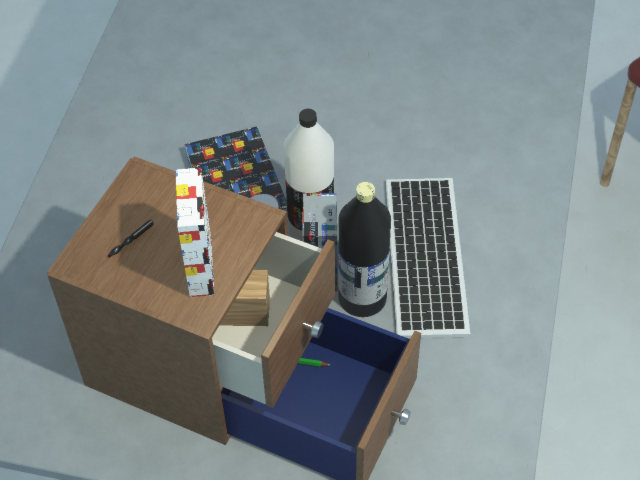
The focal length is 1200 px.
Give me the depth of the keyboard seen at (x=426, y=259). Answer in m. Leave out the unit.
2.22

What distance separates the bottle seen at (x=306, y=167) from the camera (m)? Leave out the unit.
2.08

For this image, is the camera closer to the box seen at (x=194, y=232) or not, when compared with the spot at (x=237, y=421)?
yes

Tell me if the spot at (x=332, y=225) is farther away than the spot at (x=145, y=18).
no

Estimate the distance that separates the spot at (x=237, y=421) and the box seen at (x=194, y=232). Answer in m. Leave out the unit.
0.43

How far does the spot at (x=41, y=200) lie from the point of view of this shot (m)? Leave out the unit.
2.33

